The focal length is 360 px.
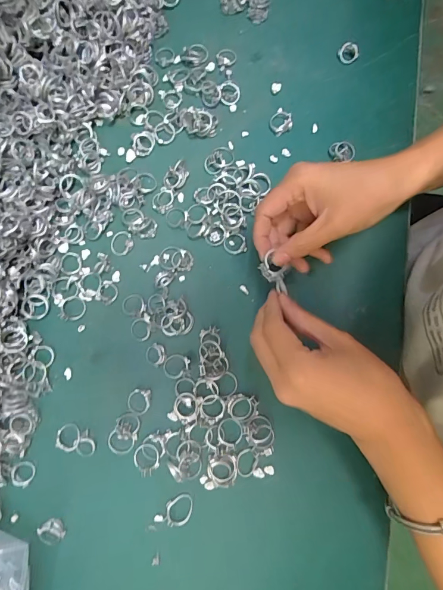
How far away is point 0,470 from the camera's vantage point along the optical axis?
0.293 meters

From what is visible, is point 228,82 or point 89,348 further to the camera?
point 228,82

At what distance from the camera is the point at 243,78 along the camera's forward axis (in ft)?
1.236

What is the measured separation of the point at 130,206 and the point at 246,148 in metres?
0.128

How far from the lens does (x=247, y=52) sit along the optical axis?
38.5 cm

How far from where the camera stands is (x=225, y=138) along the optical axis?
1.189 feet

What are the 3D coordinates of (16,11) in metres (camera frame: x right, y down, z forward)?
(-0.184, -0.255, 0.327)

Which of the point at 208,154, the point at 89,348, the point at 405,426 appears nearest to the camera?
the point at 405,426

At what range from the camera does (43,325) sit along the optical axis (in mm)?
323

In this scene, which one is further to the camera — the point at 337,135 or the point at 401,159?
the point at 337,135

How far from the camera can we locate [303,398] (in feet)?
0.738

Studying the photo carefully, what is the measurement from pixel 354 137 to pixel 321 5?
0.166 meters

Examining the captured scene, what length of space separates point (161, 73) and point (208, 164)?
0.117 m

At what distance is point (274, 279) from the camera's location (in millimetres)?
295

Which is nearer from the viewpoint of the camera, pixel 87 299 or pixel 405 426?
pixel 405 426

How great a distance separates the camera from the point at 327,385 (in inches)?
8.59

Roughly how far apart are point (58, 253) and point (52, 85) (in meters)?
0.157

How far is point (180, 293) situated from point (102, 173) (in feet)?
0.464

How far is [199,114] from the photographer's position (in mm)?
353

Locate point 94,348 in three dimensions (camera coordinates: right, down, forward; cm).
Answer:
(-11.2, 4.8, 32.1)

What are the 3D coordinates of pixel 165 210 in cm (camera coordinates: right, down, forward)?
(-5.3, -8.0, 34.4)

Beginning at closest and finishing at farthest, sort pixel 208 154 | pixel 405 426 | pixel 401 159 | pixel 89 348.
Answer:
pixel 405 426
pixel 401 159
pixel 89 348
pixel 208 154

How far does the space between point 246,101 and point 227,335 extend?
239 millimetres
